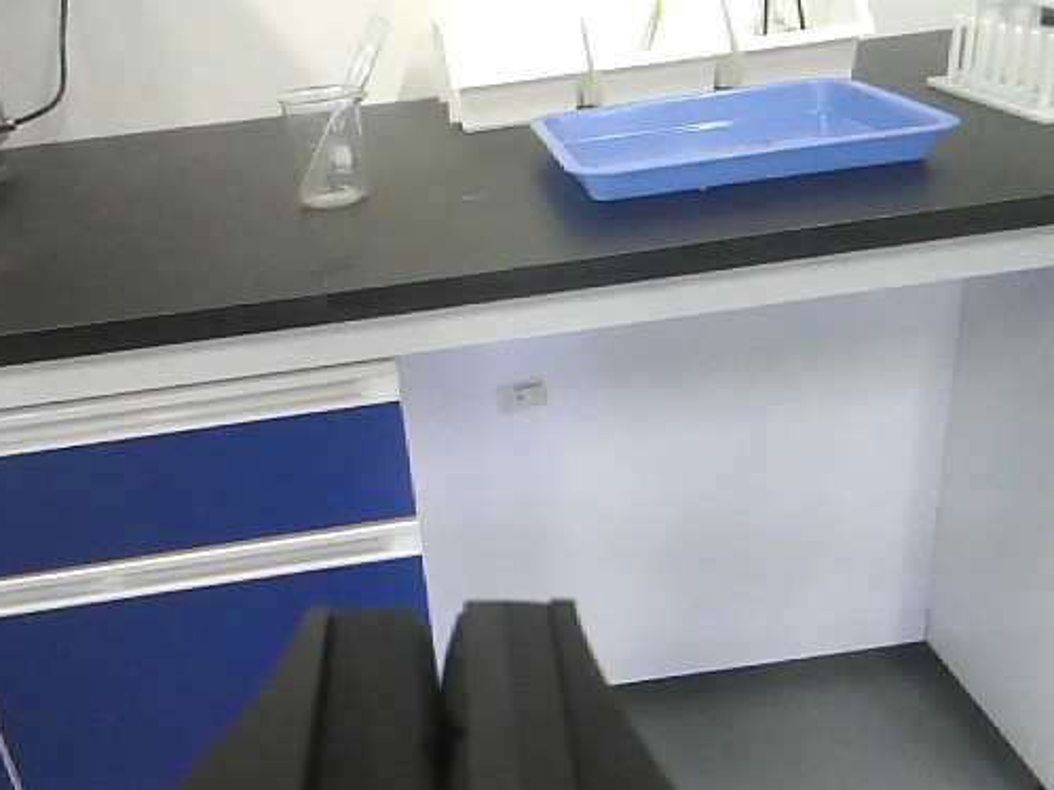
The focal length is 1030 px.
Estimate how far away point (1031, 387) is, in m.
1.093
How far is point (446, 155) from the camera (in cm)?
107.9
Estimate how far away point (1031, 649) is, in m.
1.175
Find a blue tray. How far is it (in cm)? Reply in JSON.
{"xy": [647, 138], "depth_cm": 104.8}
